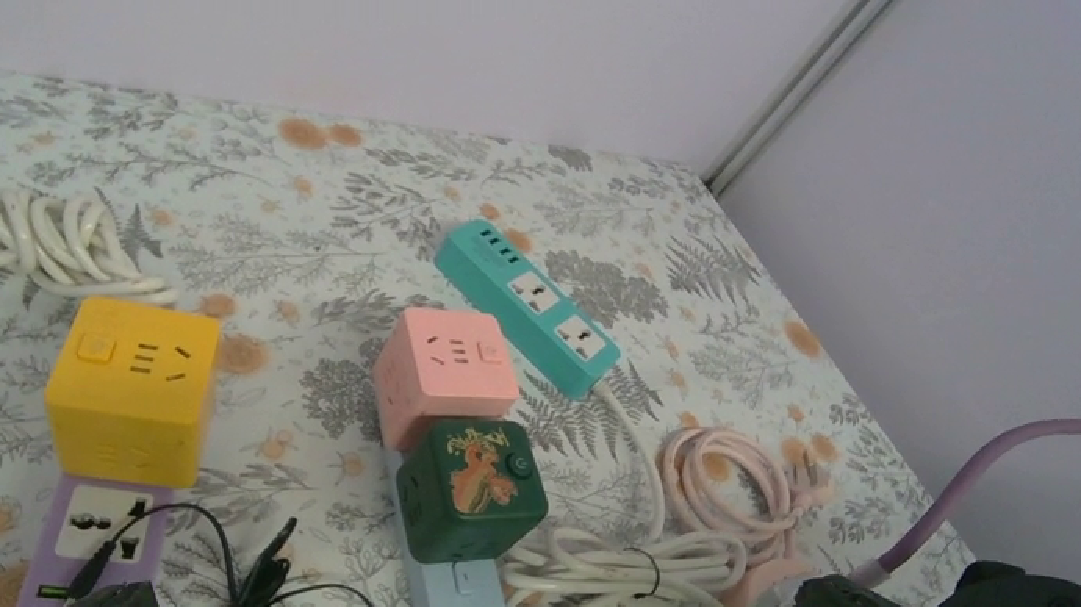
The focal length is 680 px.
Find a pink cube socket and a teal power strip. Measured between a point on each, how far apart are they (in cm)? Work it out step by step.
Pink cube socket: at (445, 369), depth ≈ 35.9 cm
Teal power strip: at (527, 299), depth ≈ 51.1 cm
Gap in the image plane ≈ 8.0 cm
Depth gap = 51.1 − 35.9 = 15.2 cm
Total distance = √(gap in the image plane² + depth gap²) = √(8.0² + 15.2²) = 17.2 cm
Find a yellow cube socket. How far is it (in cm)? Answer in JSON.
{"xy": [133, 388], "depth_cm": 27.7}
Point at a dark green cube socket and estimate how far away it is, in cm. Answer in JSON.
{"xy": [470, 488], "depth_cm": 32.2}
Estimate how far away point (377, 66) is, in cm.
57.7
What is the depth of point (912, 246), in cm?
67.8
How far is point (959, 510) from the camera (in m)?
0.651
